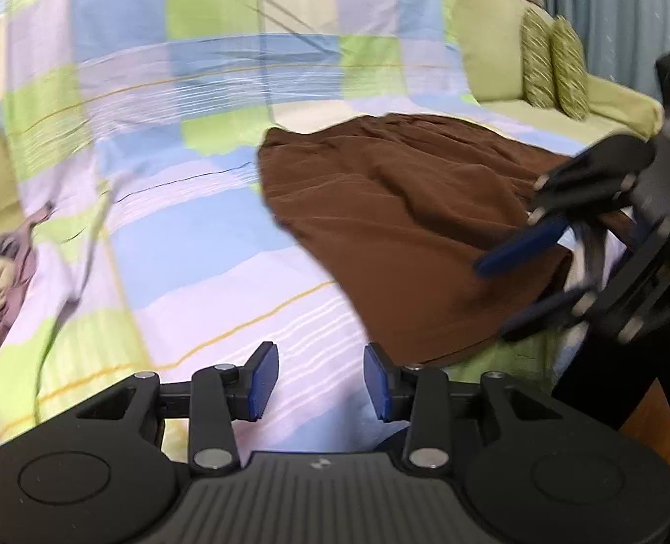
Q: distance camera the spot at [157, 1]
Tell me briefly.
A: About 42.5 cm.
Q: Looking at this photo, is the spot at [124, 395] or the spot at [414, 93] farther from where the picture was taken? Tell me briefly.
A: Looks like the spot at [414, 93].
Q: So how far away from us is the spot at [469, 160] in this picture? Tell me briefly.
A: 44.1 cm, roughly.
